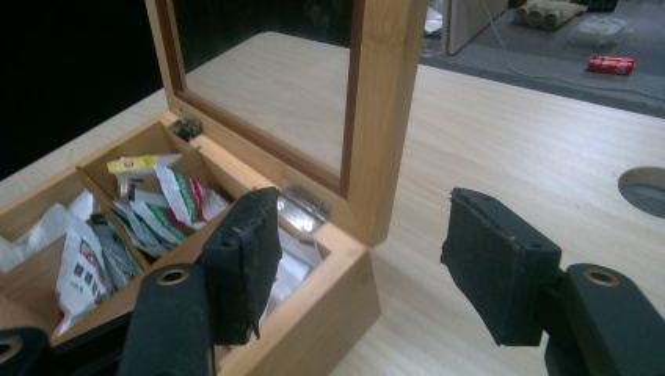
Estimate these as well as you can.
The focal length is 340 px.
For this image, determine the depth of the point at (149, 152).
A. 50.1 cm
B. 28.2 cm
B
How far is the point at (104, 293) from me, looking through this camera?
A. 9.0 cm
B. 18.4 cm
B
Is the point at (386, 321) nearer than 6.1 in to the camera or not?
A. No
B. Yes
A
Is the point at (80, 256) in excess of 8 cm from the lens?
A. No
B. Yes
B
